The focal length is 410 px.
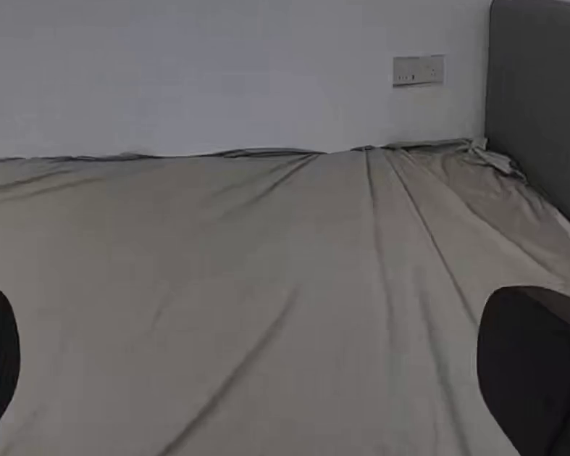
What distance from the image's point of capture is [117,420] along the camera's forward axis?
57.4 centimetres

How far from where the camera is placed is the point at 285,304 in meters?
0.79

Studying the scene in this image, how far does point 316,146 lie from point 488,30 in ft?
2.36

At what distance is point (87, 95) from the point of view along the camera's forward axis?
1238mm

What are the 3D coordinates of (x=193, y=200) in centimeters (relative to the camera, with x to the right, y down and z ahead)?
(-25.0, -7.1, 112.4)

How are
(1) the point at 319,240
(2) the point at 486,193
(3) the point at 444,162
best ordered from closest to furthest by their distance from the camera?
1. (1) the point at 319,240
2. (2) the point at 486,193
3. (3) the point at 444,162

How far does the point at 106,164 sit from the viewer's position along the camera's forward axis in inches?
52.30

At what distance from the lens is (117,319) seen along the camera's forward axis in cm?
75.3

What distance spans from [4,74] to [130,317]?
107.2 centimetres

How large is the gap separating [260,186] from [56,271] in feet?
1.97

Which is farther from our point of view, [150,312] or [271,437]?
[150,312]

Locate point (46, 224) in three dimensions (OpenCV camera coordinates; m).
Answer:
(-0.638, 0.024, 1.008)

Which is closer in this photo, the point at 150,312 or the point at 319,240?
the point at 150,312

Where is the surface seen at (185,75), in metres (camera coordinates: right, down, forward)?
(-0.317, -0.478, 1.218)

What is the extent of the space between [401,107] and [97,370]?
116.8 cm

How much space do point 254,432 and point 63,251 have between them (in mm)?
634

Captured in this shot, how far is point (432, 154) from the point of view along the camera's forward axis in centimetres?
130.9

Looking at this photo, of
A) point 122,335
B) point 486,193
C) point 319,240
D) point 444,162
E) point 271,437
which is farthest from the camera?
point 444,162

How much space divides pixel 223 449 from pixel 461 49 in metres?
1.29

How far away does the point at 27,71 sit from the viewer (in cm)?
117.4

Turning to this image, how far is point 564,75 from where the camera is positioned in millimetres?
827

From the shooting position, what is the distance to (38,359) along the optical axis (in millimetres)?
647
